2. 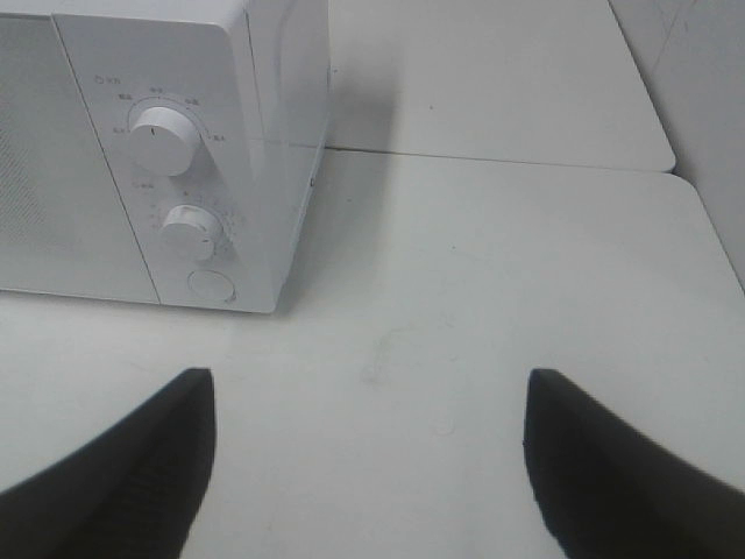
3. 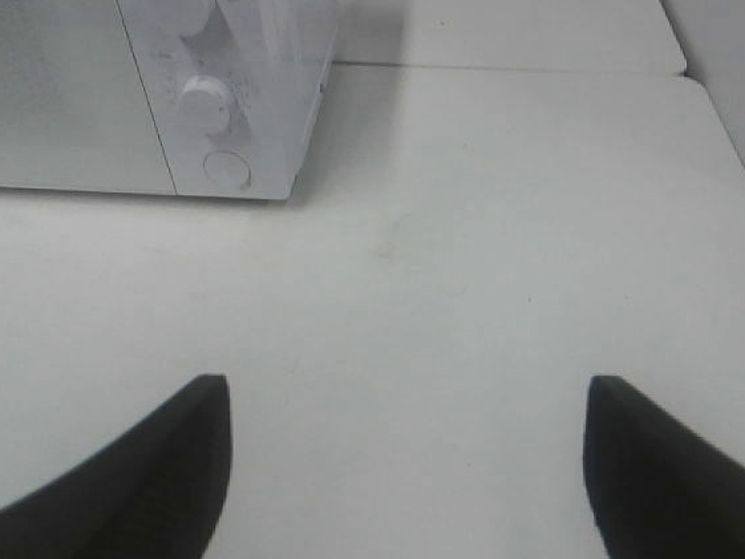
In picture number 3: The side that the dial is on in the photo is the left.
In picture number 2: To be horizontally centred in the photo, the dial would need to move right.
